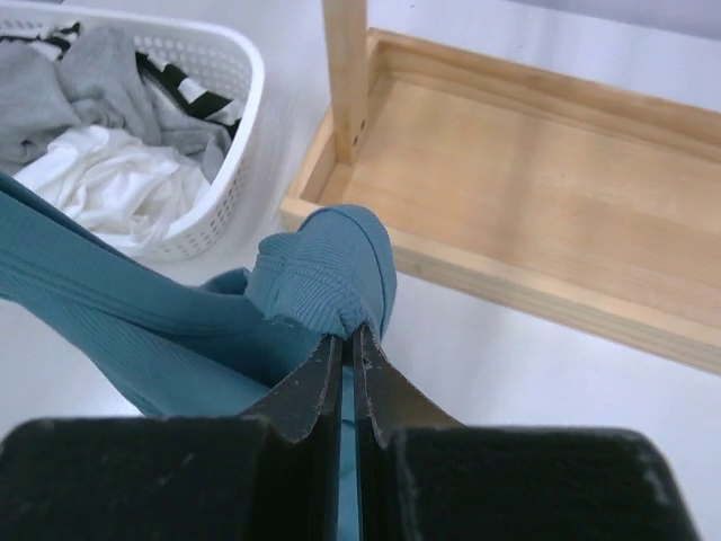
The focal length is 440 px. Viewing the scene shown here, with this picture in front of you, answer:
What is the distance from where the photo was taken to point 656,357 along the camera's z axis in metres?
0.374

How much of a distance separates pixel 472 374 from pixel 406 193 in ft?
0.605

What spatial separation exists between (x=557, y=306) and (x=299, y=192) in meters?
0.237

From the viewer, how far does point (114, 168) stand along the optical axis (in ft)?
1.114

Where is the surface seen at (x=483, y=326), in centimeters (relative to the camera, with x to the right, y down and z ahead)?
(10.9, 4.6, 38.9)

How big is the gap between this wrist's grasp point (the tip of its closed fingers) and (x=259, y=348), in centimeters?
3.8

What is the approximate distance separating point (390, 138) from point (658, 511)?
462 mm

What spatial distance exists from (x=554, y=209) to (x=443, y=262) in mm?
148

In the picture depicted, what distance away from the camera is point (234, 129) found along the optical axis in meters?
0.423

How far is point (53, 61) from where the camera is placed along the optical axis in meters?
0.359

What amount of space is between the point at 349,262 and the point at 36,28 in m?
0.500

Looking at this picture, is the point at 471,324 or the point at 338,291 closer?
the point at 338,291

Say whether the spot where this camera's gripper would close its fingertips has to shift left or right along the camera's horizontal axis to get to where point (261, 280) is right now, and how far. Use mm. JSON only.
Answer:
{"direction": "left", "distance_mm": 31}

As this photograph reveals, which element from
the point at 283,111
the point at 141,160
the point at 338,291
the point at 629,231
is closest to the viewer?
the point at 338,291

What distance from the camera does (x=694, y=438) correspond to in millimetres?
349

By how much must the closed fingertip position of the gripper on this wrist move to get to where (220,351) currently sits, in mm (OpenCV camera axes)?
(-48, 8, 12)

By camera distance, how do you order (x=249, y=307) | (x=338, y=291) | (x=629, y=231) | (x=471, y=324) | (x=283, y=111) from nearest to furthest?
(x=338, y=291) → (x=249, y=307) → (x=471, y=324) → (x=629, y=231) → (x=283, y=111)

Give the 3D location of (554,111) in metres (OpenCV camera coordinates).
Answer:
(0.204, -0.171, 0.459)

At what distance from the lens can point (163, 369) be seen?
0.147 meters

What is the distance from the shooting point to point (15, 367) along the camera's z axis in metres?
0.382

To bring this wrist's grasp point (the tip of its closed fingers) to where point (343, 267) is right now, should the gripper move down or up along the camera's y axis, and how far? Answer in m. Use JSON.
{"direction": "up", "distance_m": 0.022}

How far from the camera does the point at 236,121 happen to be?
42.8 centimetres

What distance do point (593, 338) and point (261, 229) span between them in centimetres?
31.9

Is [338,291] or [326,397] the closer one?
[326,397]

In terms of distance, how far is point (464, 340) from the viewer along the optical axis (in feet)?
1.259

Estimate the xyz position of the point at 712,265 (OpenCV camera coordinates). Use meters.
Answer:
(0.323, -0.008, 0.401)

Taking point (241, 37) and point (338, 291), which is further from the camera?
point (241, 37)
